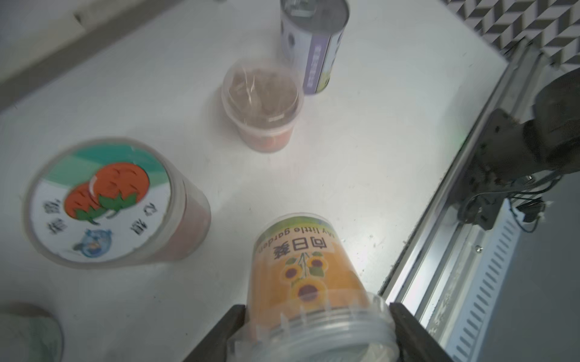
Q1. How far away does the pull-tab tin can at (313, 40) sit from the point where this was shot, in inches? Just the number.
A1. 8.5

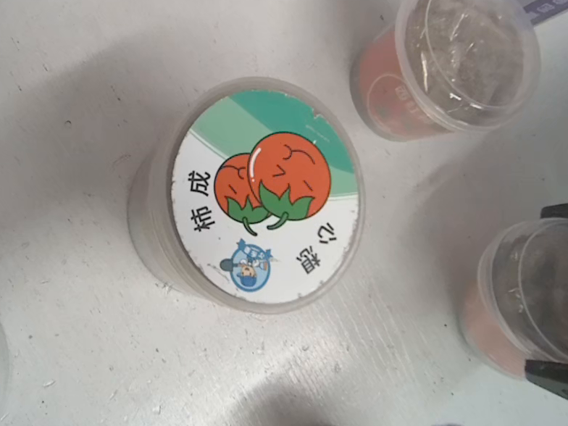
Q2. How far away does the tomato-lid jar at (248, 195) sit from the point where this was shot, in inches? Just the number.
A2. 7.2

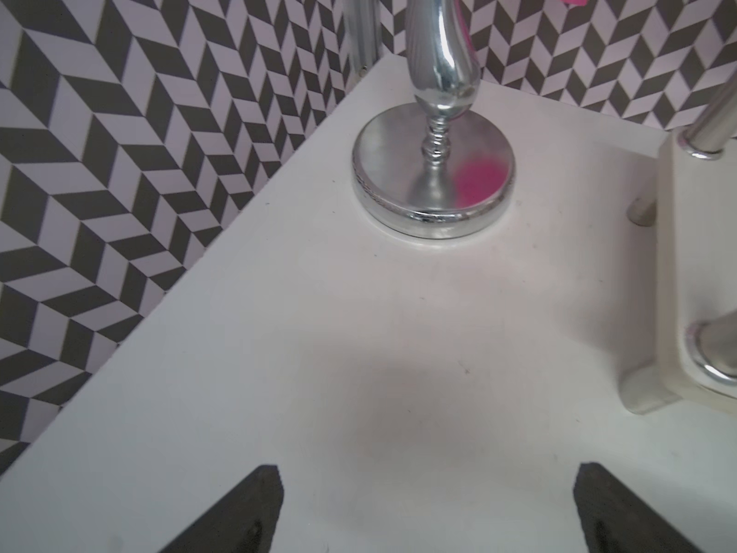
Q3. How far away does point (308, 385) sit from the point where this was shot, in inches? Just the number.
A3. 8.2

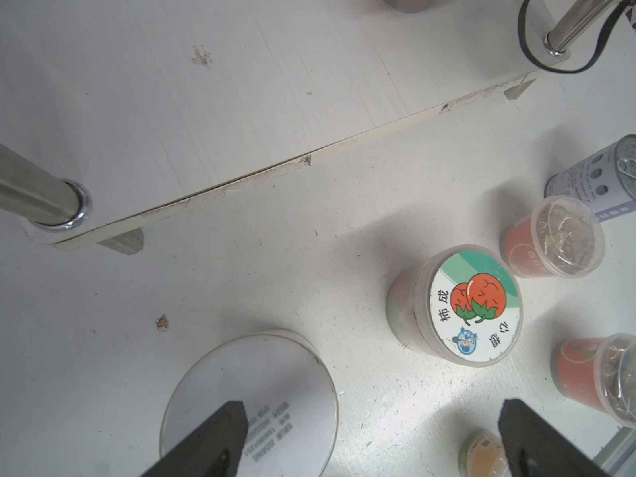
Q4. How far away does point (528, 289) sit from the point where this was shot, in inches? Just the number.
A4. 10.8

